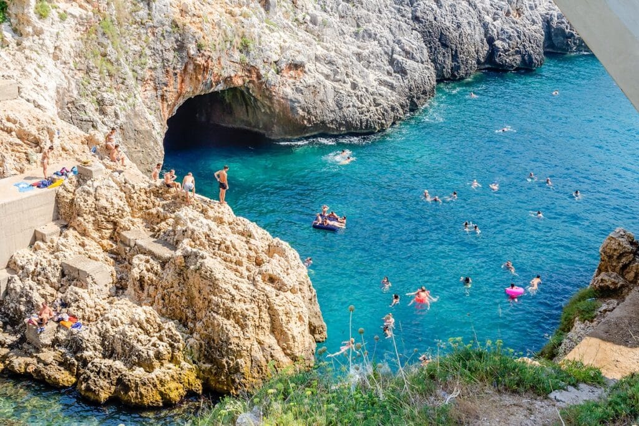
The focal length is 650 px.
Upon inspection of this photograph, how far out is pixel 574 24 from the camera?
8.69 meters

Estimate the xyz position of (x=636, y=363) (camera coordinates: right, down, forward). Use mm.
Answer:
(8785, 4181, 18000)

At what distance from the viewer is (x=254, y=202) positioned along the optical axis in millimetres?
34281

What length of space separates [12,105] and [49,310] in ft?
29.6

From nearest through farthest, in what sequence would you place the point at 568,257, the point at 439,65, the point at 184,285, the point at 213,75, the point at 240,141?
the point at 184,285
the point at 568,257
the point at 213,75
the point at 240,141
the point at 439,65

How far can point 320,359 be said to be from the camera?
74.4ft

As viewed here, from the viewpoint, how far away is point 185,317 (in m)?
21.0

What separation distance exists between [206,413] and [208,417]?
138 inches

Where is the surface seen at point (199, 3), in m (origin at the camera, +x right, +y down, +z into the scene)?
(-6.61, -11.54, 35.78)

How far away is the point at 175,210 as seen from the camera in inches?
906

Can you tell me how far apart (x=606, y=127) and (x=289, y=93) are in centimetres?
2221

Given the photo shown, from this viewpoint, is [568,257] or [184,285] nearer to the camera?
[184,285]

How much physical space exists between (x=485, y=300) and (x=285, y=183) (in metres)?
14.4

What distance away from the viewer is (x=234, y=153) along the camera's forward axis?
4053 centimetres

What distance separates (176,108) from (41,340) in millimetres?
18003

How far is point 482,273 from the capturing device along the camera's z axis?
28672 millimetres

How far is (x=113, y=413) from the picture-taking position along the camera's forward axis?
1942cm

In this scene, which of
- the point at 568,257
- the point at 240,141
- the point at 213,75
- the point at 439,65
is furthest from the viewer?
the point at 439,65

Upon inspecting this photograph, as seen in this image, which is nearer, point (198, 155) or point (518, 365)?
point (518, 365)

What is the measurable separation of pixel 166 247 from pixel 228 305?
3.36 metres

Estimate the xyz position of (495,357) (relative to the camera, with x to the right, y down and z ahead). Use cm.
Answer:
(350, 288, 1295)

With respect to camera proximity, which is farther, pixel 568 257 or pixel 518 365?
pixel 568 257

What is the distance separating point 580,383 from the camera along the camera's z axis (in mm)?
13562
